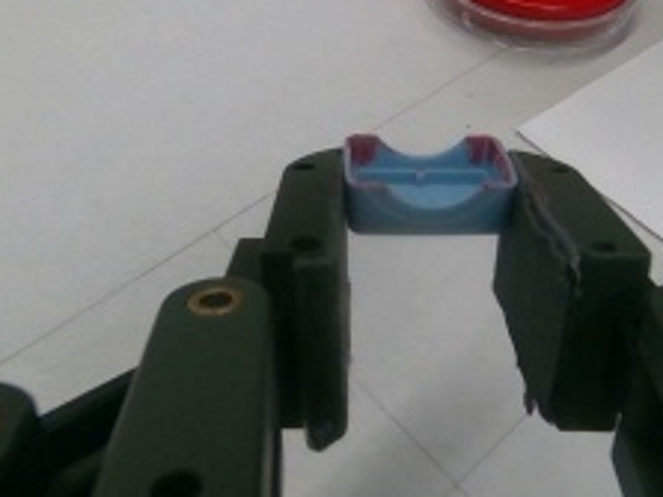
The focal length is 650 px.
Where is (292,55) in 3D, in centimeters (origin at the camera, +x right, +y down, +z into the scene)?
(-1.2, -6.5, 21.9)

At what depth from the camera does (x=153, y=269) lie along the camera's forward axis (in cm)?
16.9

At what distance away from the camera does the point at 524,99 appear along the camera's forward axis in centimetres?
20.5

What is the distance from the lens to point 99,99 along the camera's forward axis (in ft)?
0.678

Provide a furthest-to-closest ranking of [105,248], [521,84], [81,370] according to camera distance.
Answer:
[521,84], [105,248], [81,370]

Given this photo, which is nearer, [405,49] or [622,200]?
[622,200]

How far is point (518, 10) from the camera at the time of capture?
0.211 meters

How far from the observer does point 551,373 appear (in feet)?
0.284

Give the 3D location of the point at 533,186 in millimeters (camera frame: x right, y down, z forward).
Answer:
(32, -10, 100)

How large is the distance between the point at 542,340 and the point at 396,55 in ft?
0.497

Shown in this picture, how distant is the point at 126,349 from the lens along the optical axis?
156 mm

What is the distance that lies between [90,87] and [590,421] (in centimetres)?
18.2

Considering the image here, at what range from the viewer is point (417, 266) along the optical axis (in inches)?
6.63

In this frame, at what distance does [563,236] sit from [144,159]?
0.455ft

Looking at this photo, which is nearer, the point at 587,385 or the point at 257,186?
the point at 587,385

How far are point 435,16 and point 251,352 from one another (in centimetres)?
19.3

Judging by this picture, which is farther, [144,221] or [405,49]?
[405,49]

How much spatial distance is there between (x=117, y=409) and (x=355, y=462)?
0.242 feet

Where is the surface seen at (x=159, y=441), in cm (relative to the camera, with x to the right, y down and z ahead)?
(-1.5, 1.7, 5.8)

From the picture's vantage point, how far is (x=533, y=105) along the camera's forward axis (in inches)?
8.01

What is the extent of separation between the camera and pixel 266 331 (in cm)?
7.2

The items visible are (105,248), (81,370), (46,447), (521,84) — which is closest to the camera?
(46,447)

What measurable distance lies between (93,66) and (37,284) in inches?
3.30
